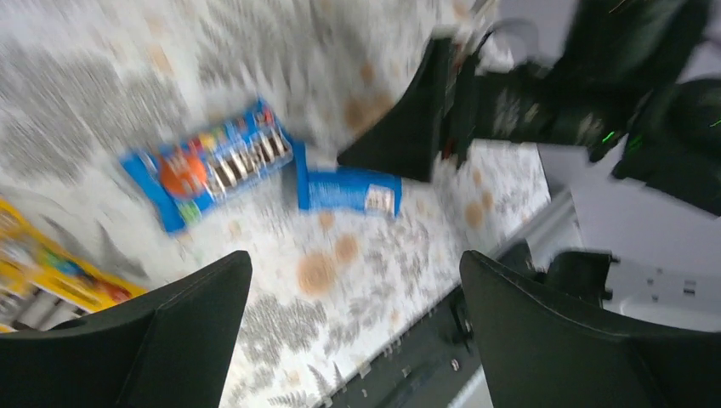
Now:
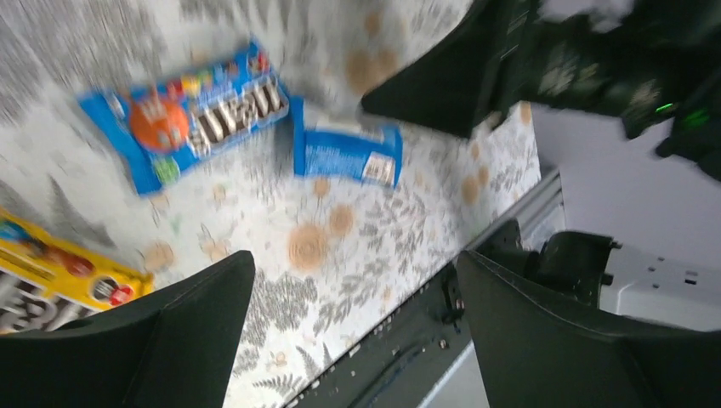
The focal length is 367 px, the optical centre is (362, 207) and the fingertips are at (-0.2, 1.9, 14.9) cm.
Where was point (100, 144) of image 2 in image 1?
[137, 194]
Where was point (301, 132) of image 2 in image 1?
[303, 172]
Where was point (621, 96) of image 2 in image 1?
[568, 129]
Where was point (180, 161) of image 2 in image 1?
[201, 204]
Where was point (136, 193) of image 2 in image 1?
[165, 232]
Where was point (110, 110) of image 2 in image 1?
[144, 167]
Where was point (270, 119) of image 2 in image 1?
[277, 164]
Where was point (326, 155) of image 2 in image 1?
[327, 190]
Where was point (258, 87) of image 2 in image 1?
[264, 137]
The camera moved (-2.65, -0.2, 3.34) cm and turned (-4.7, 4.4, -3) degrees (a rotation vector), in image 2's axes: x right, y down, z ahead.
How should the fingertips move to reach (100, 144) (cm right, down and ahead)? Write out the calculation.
Same point in image 1: (137, 194)
Lens distortion: small
Corrected for the turn = (137, 194) rotated by (4.7, -4.4, 3) degrees = (96, 149)
Disparity in y = 149 − 144 = 5 px, too small to triangulate
Depth ≈ 21.1 cm
Right of the camera ≈ -15.2 cm
Down from the camera ≈ -3.7 cm
Offset = (right, down, depth) − fingertips = (-15.2, -3.7, 21.1) − (-0.2, 1.9, 14.9) = (-15.0, -5.6, 6.2) cm
Is that point where the fingertips would close? no
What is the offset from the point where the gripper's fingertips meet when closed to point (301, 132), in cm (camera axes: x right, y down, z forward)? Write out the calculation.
Same point in image 1: (303, 172)
Lens distortion: small
Corrected for the turn = (303, 172) rotated by (4.7, -4.4, 3) degrees = (276, 137)
Disparity in x = 276 − 301 = -25 px
Pixels from centre = 276 − 362 = -86 px
Depth = (focal length × move right − pixels from centre × move ahead) ÷ disparity = (367 × (-2.65) − (-86) × 3.34) ÷ (-25) = (-972.55 − (-287.24)) ÷ (-25) = -685.31 ÷ (-25) = 27.4 cm
Right of the camera = (x − centre x) × depth ÷ focal length = (301 − 362) × 27.4 ÷ 367 = -4.6 cm
Down from the camera = (y − centre y) × depth ÷ focal length = (132 − 207) × 27.4 ÷ 367 = -5.6 cm
Offset = (right, down, depth) − fingertips = (-4.6, -5.6, 27.4) − (-0.2, 1.9, 14.9) = (-4.4, -7.5, 12.5) cm
Is that point where the fingertips would close? no
